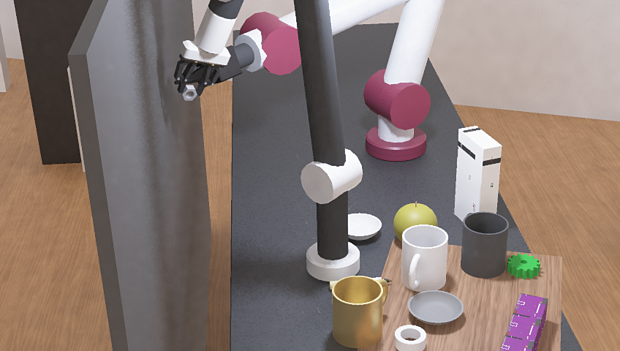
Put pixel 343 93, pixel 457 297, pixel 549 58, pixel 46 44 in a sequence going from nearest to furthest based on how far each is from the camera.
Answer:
pixel 457 297
pixel 343 93
pixel 46 44
pixel 549 58

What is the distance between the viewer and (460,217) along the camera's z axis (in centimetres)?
179.1

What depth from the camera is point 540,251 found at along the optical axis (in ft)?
9.81

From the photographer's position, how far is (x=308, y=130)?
2.17 meters

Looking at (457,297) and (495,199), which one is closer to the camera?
(457,297)

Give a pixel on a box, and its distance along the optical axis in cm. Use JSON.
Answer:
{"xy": [477, 172], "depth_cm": 169.2}

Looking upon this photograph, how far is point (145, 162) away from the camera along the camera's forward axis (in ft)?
4.83

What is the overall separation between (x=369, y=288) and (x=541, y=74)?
2.62 m

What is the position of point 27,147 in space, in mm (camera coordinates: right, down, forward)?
(-1147, -114, 3779)

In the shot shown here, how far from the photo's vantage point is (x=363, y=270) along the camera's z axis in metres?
1.64

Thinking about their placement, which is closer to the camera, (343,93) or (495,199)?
(495,199)

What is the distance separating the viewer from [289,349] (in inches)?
57.23

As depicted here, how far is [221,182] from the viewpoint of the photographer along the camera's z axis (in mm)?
3467

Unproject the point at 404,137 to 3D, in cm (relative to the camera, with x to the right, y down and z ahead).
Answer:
(20.6, -8.3, 202.3)

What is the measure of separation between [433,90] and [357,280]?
1.00m

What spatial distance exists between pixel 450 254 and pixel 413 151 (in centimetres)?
38.5

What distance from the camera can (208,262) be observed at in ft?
9.61

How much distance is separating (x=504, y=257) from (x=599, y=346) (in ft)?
3.62
